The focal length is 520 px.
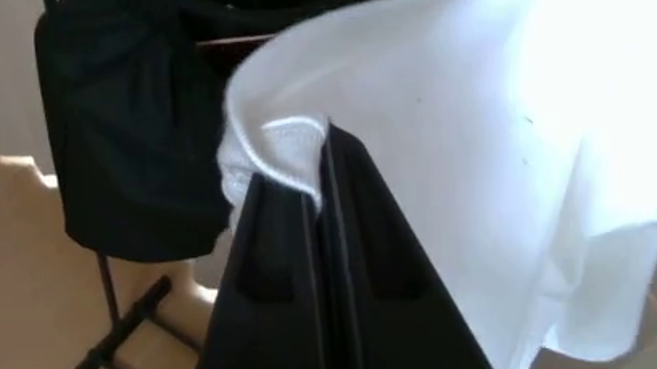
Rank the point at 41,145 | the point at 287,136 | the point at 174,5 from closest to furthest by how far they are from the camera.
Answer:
the point at 287,136
the point at 174,5
the point at 41,145

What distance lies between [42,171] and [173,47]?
1421 mm

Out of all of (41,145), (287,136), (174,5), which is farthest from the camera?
(41,145)

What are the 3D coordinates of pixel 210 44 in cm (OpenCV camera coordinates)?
(-13.4, -15.7, 57.5)

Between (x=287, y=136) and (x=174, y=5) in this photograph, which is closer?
(x=287, y=136)

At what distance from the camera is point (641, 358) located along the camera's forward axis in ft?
3.087

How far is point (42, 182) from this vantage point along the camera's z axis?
5.584 ft

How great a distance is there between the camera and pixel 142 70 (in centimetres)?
54.7

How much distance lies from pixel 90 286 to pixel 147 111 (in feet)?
3.554

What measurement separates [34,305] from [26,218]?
34.1 centimetres

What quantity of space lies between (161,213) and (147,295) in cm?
86.5

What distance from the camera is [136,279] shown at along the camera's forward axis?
150.1 cm

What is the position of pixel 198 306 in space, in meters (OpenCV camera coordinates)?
(-0.370, 0.348, 1.468)

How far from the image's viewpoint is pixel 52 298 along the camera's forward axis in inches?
55.61

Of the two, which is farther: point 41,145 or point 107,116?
point 41,145

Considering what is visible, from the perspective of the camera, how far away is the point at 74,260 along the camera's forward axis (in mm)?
1511

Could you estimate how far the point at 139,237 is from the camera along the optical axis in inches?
29.49

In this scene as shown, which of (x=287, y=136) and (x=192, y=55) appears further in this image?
(x=192, y=55)

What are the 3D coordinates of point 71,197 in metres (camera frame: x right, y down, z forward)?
(-0.361, 0.019, 0.702)

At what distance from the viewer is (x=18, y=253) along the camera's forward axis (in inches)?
58.78

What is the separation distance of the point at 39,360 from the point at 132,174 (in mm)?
954

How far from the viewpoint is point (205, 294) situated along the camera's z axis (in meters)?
1.501

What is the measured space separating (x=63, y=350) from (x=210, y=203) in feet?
3.040
